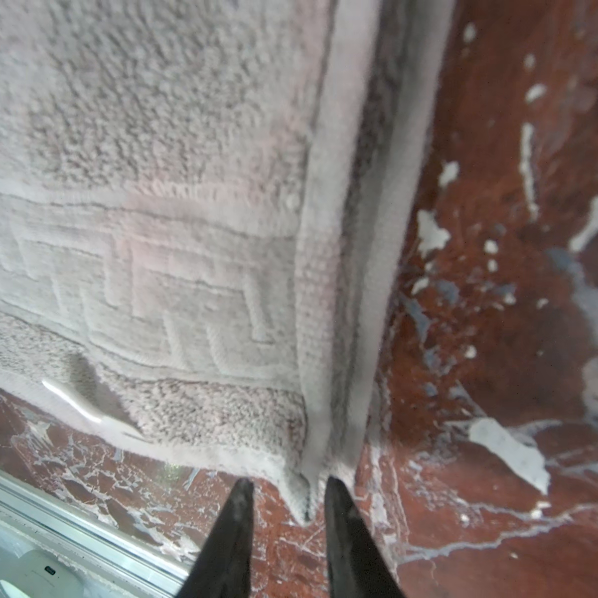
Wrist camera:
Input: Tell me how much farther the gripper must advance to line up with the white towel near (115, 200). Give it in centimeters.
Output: It's 2.0 cm.
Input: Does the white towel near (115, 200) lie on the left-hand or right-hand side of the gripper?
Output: Looks like left.
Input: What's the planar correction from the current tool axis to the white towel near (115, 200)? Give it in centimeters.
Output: Move the gripper 3.9 cm left and 7.1 cm up.
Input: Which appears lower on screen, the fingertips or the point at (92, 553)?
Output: In the shot, the point at (92, 553) appears lower than the fingertips.
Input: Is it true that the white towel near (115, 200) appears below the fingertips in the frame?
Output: No.
